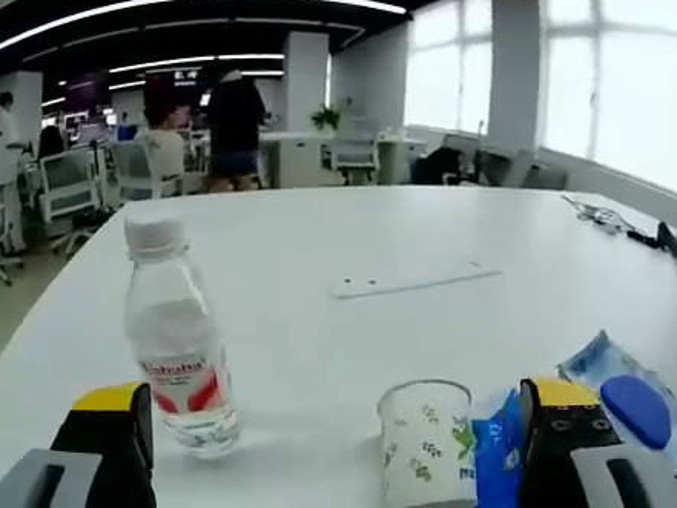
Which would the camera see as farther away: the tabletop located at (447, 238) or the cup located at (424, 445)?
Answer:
The tabletop, I'd say.
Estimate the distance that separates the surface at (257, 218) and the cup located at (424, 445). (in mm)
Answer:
601 mm
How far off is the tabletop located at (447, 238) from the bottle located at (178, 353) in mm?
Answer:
I'd say 571 mm.
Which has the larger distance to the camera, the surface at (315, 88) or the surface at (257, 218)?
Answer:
That's the surface at (315, 88).
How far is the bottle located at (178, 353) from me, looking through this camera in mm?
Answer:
Depth: 144 mm.
